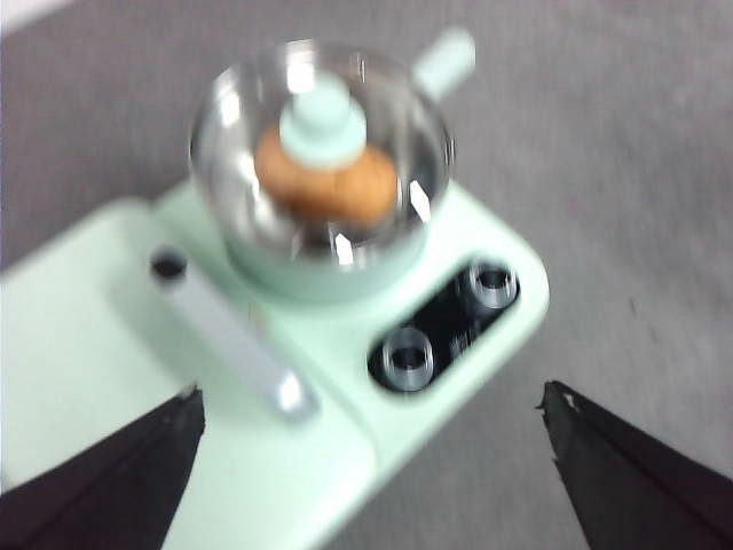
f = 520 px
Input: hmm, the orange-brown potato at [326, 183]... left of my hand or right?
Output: left
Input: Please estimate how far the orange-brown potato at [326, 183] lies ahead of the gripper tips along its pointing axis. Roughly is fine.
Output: 21 cm
